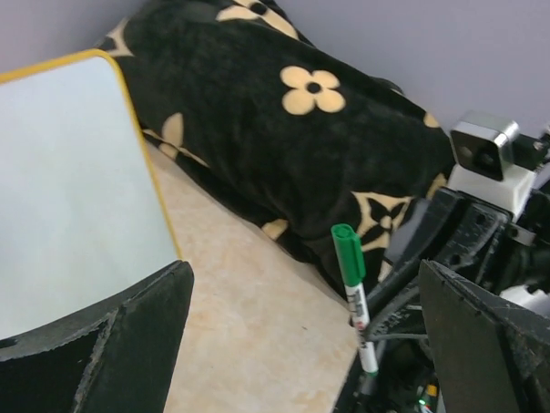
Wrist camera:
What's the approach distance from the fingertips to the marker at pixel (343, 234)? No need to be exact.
Approx. 0.05 metres
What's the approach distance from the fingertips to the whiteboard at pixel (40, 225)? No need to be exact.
Approx. 0.11 metres
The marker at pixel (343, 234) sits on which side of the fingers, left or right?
Right
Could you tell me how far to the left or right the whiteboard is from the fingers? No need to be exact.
Left by 0.20 metres
